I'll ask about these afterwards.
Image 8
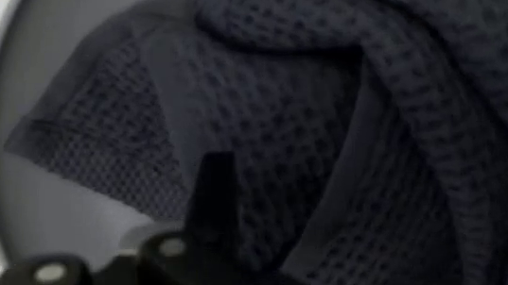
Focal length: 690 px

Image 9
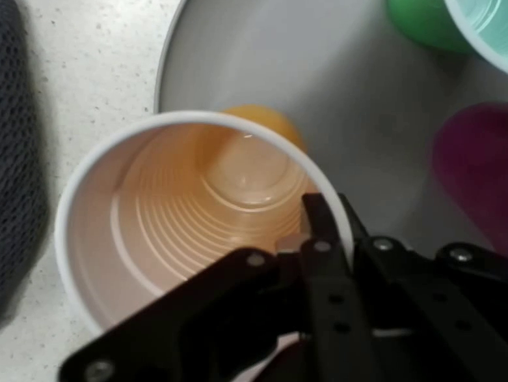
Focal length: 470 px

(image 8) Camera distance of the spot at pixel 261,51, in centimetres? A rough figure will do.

17 cm

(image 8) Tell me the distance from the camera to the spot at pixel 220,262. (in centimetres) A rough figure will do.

11 cm

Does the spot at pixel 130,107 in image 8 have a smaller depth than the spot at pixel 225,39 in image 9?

yes

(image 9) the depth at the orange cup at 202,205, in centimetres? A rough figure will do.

23 cm

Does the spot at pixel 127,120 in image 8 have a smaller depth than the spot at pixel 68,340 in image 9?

yes

